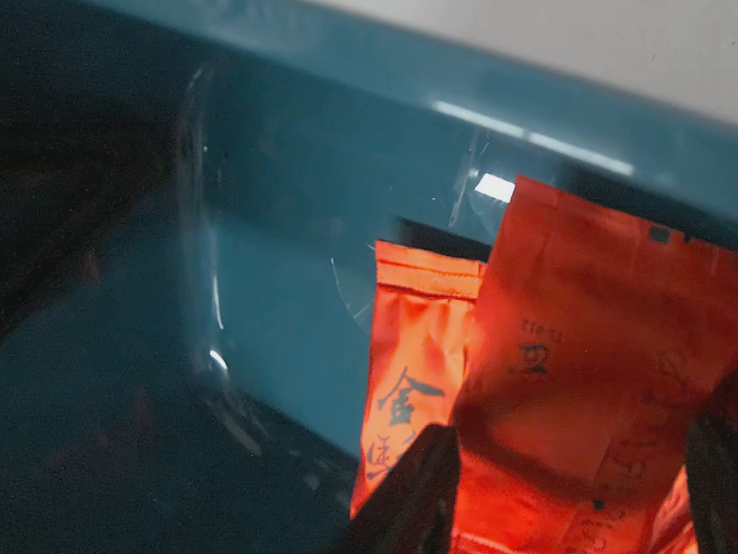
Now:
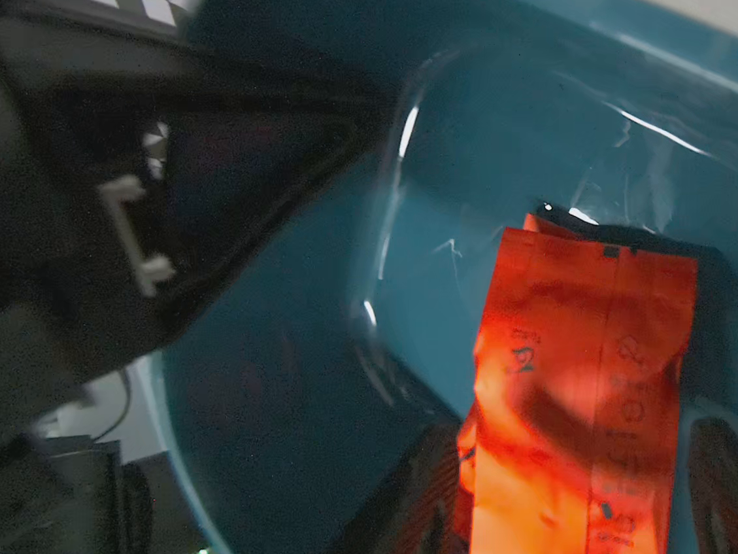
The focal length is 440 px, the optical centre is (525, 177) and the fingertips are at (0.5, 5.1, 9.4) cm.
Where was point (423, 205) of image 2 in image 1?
[250, 240]
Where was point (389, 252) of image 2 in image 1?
[222, 297]
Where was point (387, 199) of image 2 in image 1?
[199, 238]
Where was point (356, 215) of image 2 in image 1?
[168, 260]
